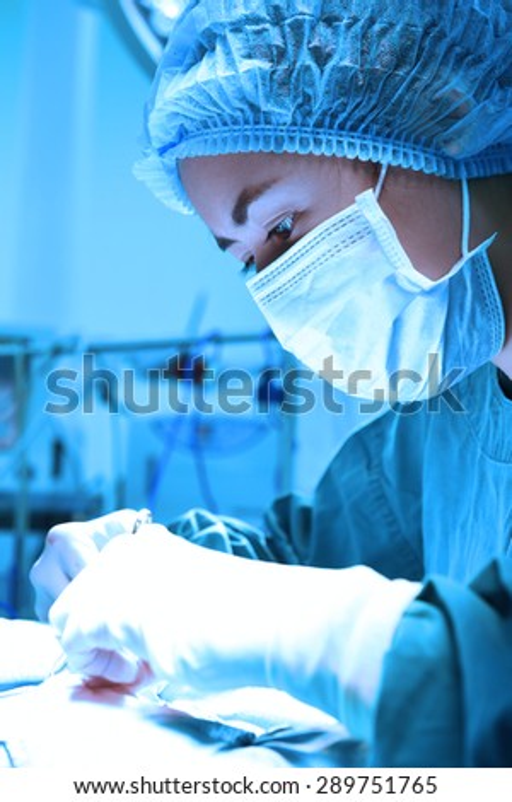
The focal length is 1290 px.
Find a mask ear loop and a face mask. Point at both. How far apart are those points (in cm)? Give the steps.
Mask ear loop: pixel (465, 217), depth ≈ 71.0 cm
Face mask: pixel (381, 308), depth ≈ 71.9 cm
Offset in the image plane ≈ 6.7 cm
Depth offset = 71.9 - 71.0 = 0.9 cm
Straight-line distance = √(offset in the image plane² + depth offset²) = √(6.7² + 0.9²) = 6.8 cm
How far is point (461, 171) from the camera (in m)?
0.72
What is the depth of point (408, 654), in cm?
50.6
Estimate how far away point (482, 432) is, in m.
0.78
